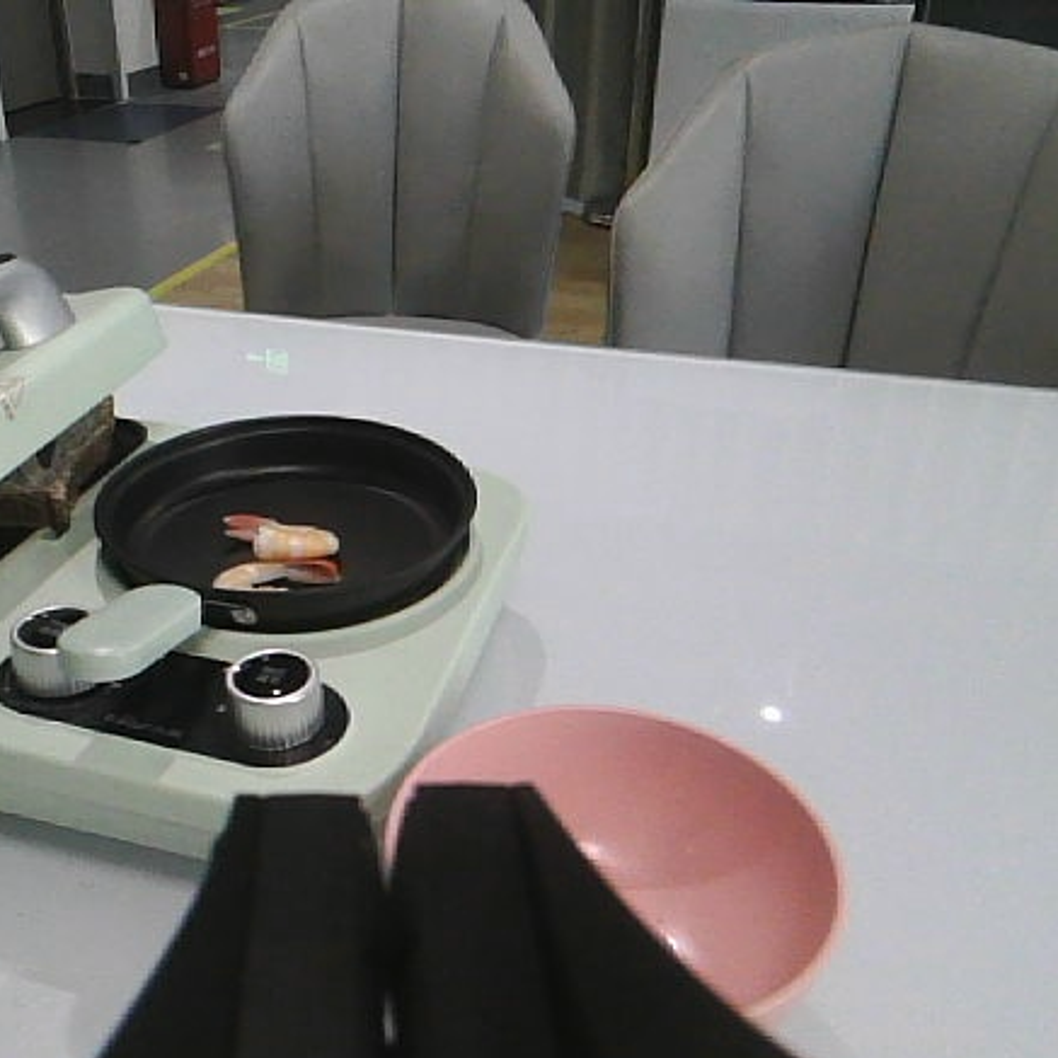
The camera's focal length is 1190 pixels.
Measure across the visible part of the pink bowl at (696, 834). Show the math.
Physical size ~ 12.9 cm
Opposite edges: (438, 746), (839, 924)
Size in pixels = sqrt((839 - 438)**2 + (924 - 746)**2) = 439 px
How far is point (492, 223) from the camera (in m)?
1.70
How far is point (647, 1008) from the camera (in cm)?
7.7
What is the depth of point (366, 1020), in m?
0.08
